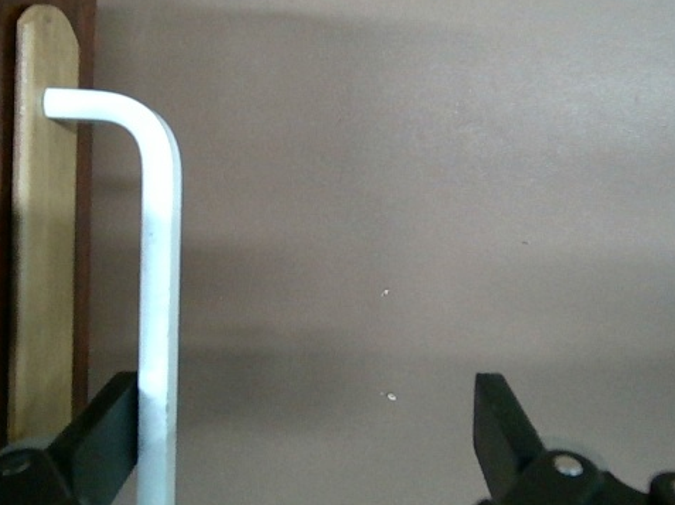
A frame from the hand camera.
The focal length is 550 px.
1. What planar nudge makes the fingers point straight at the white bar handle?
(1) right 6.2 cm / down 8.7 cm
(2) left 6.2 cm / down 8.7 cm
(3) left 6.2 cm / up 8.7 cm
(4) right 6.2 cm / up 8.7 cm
3
